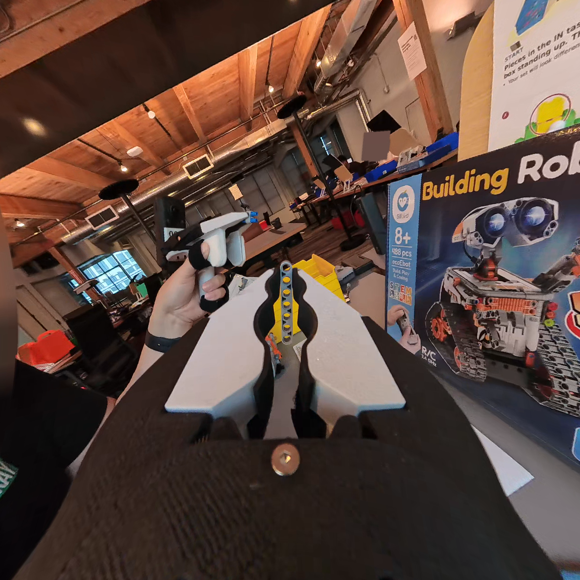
[request] In this image, which is closer: the surface at (448, 67) or the grey perforated beam near (286, 303)?
[reply] the grey perforated beam near (286, 303)
[request] What depth does the camera see the surface at (518, 495) at?
[reply] 18.6 cm
[request] Farther one, the surface at (95, 460) or the surface at (495, 252)?
[reply] the surface at (495, 252)
